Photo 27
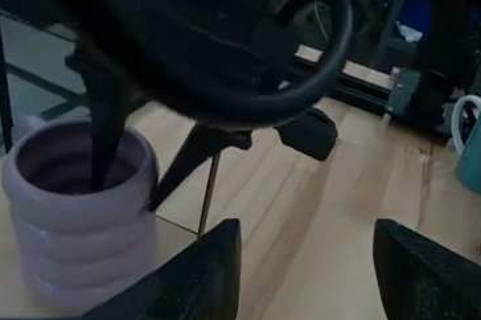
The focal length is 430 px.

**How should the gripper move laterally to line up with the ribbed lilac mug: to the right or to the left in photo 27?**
Left

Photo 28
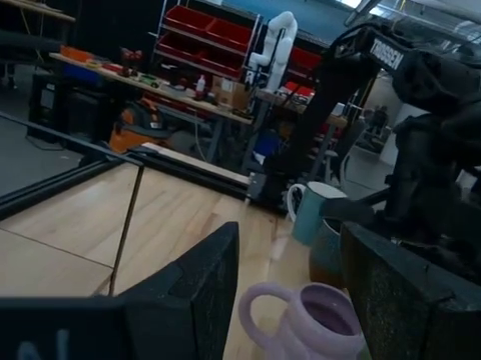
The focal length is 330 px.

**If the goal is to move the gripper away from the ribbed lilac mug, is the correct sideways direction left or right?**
Left

